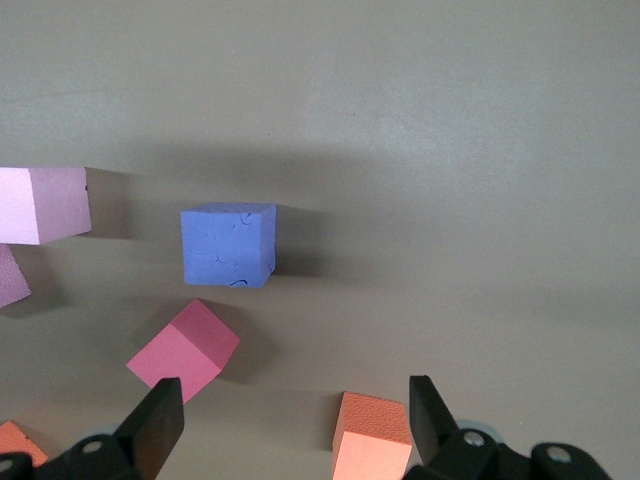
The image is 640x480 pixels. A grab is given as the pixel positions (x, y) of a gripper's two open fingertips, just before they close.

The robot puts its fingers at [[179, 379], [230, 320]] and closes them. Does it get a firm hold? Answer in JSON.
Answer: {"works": true}

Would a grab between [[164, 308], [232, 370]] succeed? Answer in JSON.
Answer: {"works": true}

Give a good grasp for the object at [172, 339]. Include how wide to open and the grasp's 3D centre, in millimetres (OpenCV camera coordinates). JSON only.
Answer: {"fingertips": [[149, 322], [223, 377]], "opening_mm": 83, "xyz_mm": [-123, 99, 351]}

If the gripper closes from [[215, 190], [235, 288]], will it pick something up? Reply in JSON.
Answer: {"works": true}

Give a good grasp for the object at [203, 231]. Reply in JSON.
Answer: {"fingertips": [[232, 189], [235, 290]]}

